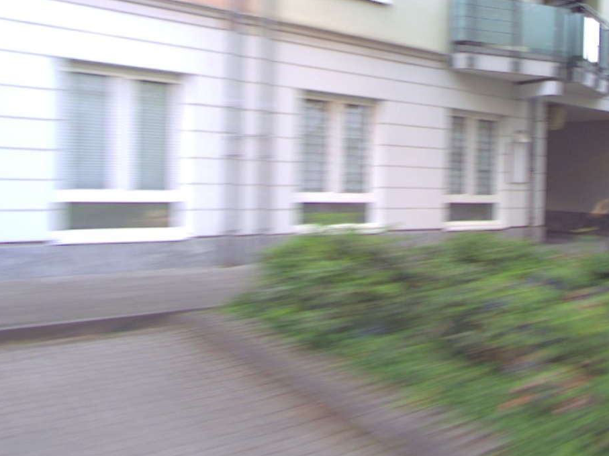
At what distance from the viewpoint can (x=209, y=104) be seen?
8.73 metres

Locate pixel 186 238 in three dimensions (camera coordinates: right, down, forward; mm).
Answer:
(-1422, 115, 8685)

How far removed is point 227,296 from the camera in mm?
6667

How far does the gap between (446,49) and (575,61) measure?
8.37 feet

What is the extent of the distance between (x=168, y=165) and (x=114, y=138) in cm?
74

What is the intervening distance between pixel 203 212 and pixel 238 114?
1.31m

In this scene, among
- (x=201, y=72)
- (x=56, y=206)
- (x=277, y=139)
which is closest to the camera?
(x=56, y=206)

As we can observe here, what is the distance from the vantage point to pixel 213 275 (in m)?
7.89

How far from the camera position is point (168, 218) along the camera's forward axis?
28.9 ft

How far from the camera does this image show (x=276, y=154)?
364 inches

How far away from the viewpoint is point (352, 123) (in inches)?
397

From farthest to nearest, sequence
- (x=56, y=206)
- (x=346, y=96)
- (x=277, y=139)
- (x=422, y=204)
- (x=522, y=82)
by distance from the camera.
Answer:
(x=522, y=82), (x=422, y=204), (x=346, y=96), (x=277, y=139), (x=56, y=206)

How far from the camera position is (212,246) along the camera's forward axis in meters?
8.84

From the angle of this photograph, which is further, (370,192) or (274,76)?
(370,192)

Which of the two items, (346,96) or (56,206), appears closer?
(56,206)

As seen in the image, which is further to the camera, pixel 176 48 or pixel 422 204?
pixel 422 204

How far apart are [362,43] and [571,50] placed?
412 centimetres

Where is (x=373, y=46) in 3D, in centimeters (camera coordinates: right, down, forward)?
(103, -263, 989)

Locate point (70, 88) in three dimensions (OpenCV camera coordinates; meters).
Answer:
(-2.64, -1.55, 8.15)

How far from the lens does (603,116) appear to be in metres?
16.3

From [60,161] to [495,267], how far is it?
5.10 meters

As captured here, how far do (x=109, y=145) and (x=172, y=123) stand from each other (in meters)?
0.81

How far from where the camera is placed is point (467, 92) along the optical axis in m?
10.9
